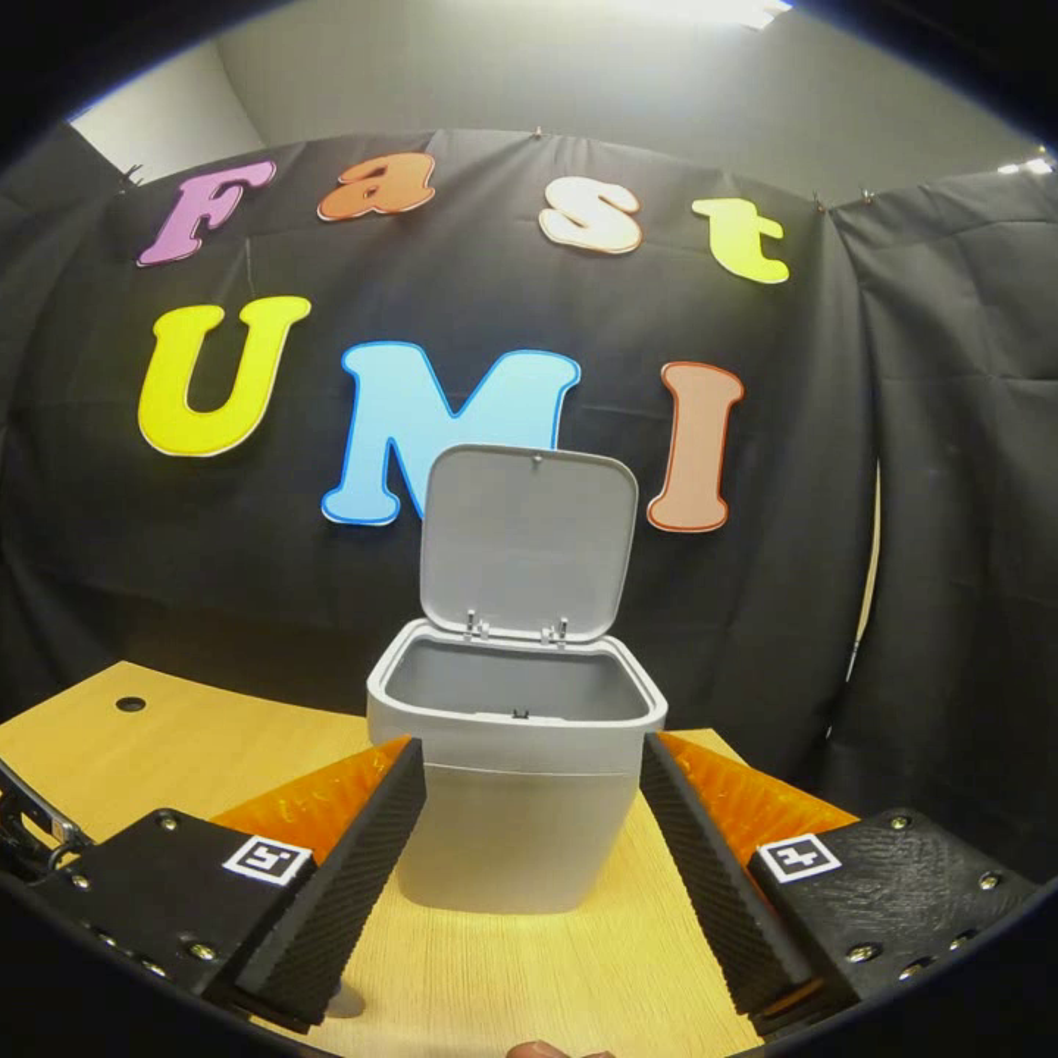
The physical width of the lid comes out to 18.7 cm.
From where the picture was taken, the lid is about 40.3 cm away.
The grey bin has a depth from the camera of 43.6 cm.
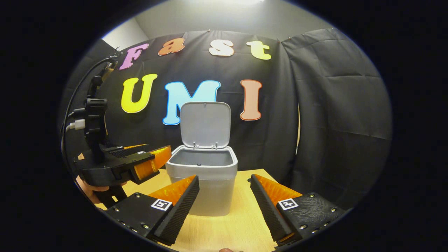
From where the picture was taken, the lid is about 39.1 cm away.
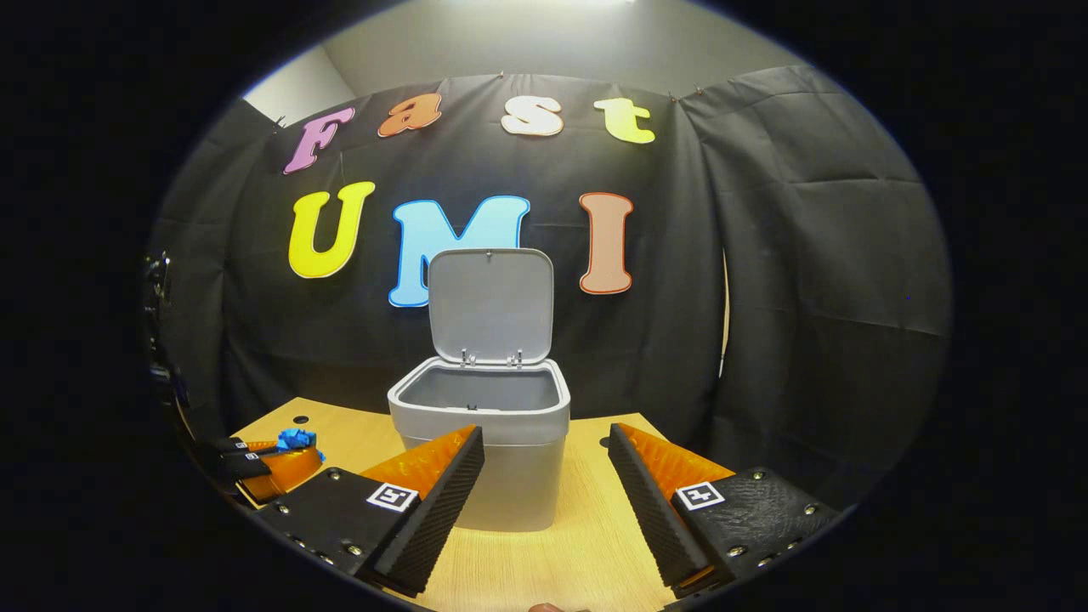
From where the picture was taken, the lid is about 37.9 cm away.
